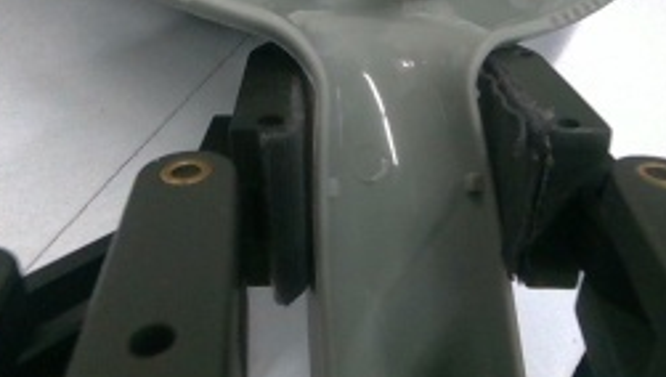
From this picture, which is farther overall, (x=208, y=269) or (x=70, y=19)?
(x=70, y=19)

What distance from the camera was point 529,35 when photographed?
0.334ft

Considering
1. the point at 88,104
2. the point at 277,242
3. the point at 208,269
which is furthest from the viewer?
the point at 88,104

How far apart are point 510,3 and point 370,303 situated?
6.9 centimetres

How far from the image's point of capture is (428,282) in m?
0.085

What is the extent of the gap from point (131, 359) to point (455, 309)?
4.7 centimetres

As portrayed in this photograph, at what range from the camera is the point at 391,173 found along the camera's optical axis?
0.090 meters

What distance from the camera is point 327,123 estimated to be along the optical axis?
0.302 ft

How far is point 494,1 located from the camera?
11.5 centimetres

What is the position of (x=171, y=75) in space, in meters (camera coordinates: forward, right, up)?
(0.111, -0.031, 0.022)

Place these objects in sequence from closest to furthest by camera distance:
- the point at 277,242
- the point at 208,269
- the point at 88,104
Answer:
the point at 208,269 → the point at 277,242 → the point at 88,104

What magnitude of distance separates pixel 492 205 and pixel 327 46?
39 mm

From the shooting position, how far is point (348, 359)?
81 mm

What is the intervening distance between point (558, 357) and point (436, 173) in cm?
7.1

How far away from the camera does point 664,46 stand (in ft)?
0.503

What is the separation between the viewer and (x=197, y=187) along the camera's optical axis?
7.6cm

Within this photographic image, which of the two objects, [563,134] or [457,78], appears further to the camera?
[457,78]

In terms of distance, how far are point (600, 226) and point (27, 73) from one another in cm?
9.8

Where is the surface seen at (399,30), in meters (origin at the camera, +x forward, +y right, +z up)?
(0.101, 0.012, 0.028)

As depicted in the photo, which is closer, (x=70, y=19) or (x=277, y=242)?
(x=277, y=242)

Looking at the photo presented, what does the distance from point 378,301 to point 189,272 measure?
0.103ft

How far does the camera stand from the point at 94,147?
105 millimetres

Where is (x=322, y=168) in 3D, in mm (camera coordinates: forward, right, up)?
(89, -2, 3)
